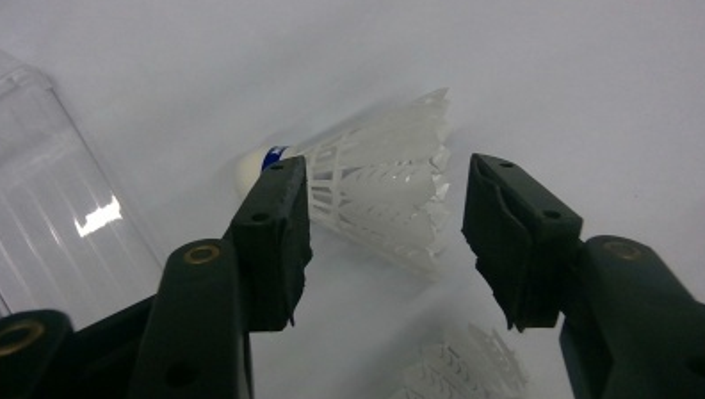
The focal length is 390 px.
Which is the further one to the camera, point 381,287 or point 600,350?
point 381,287

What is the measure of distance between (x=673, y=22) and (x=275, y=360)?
223 mm

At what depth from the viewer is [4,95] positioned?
0.547ft

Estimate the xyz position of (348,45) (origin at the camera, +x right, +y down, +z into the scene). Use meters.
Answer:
(-0.002, -0.066, 0.167)

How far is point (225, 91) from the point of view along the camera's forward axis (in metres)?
0.165

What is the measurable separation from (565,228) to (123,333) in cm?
8.2

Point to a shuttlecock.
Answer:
(376, 179)

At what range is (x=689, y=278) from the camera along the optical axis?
0.154 metres

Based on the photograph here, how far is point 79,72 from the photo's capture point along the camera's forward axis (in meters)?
0.167

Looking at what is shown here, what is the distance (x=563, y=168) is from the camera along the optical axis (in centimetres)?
16.0

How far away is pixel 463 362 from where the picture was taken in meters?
0.152

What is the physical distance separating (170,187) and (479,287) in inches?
5.27

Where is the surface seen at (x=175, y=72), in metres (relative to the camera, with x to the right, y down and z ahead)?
(-0.076, -0.054, 0.167)

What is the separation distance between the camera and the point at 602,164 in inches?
6.28

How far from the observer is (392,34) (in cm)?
16.7

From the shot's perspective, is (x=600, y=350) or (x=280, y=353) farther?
(x=280, y=353)

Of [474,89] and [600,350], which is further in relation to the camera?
[474,89]

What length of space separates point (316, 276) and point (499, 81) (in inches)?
4.46
